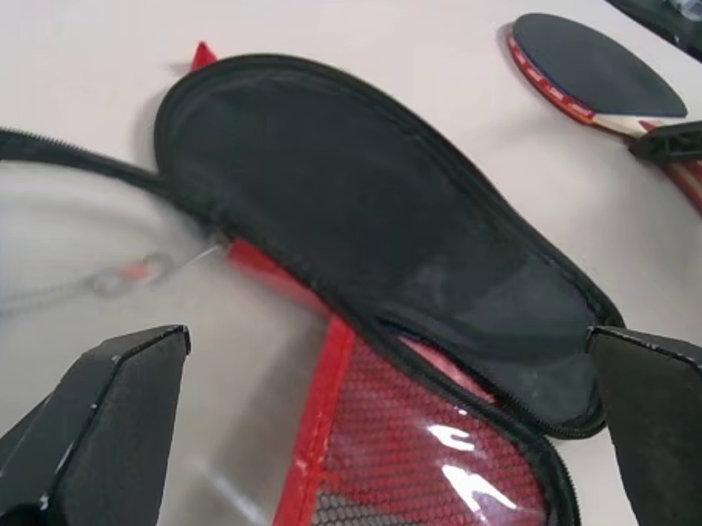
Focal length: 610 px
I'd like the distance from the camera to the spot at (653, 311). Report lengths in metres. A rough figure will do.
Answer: The camera is 0.34 metres from the spot at (653, 311).
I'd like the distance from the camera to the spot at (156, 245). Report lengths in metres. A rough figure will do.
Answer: The camera is 0.23 metres from the spot at (156, 245).
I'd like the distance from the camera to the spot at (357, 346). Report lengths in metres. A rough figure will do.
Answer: The camera is 0.23 metres from the spot at (357, 346).
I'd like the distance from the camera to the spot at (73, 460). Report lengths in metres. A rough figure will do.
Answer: The camera is 0.06 metres from the spot at (73, 460).
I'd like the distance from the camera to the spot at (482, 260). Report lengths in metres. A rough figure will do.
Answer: The camera is 0.31 metres from the spot at (482, 260).
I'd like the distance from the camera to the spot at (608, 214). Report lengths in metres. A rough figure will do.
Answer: The camera is 0.38 metres from the spot at (608, 214).
